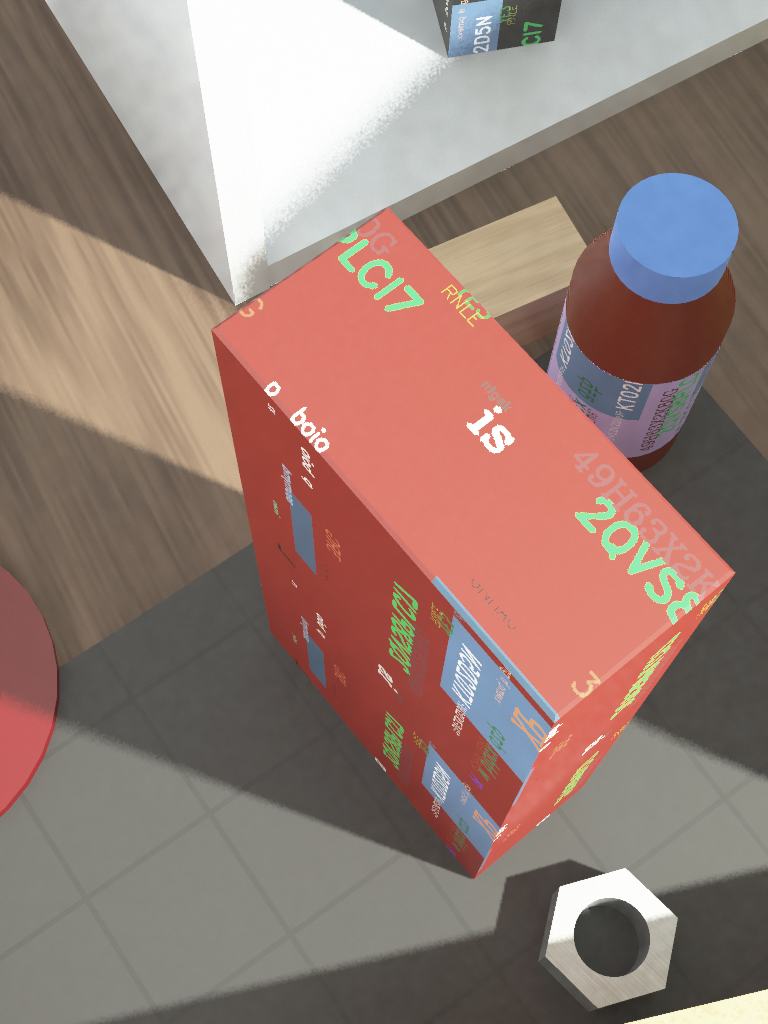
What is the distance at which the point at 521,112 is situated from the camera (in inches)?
19.47

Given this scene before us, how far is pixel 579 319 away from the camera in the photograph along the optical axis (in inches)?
15.52

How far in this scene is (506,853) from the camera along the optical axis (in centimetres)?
41.7

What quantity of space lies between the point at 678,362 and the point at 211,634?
0.514 ft

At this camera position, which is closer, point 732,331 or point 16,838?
point 16,838

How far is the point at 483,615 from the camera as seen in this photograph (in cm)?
24.6

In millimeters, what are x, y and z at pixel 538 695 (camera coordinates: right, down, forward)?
(25, 30, 241)

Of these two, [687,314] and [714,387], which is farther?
[714,387]

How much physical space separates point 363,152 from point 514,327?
0.267ft

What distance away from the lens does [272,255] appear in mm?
473

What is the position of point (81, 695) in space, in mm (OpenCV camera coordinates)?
(-88, 53, 432)

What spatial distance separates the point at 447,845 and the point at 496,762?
127mm

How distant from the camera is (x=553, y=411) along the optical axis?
260 millimetres

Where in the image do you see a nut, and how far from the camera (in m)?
[646,925], 0.396 m

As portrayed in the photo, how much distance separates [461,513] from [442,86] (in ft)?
0.930

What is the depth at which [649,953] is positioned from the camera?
0.392m

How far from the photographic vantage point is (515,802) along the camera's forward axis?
0.309 metres

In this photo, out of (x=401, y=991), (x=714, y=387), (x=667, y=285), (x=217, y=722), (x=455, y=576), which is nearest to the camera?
(x=455, y=576)

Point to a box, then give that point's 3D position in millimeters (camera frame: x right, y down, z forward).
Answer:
[449, 537], at (11, 4, 251)
